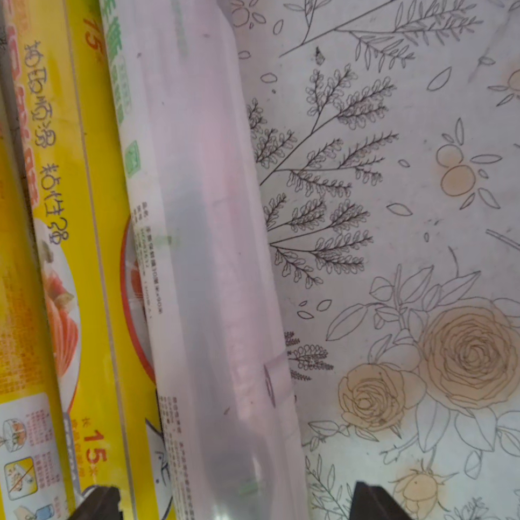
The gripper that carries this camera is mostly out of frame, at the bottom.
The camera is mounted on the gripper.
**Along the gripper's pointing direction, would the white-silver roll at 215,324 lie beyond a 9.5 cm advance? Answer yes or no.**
no

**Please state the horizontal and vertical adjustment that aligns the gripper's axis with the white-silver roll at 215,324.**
left 0.7 cm and up 3.1 cm

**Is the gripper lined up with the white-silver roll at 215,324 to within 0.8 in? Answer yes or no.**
no

